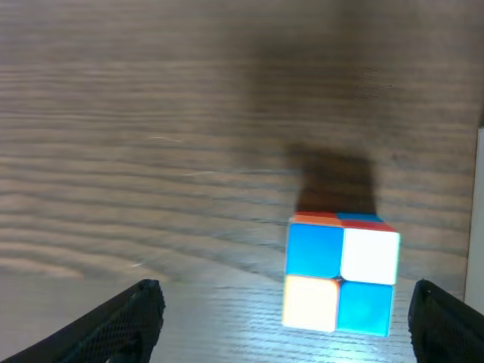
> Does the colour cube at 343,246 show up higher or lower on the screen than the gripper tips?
The colour cube at 343,246 is higher in the image.
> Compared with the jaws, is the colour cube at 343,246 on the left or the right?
Hmm, right.
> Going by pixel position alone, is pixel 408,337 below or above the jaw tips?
In the frame, pixel 408,337 is below the jaw tips.
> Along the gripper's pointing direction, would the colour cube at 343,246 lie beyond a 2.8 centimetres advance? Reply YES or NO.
YES
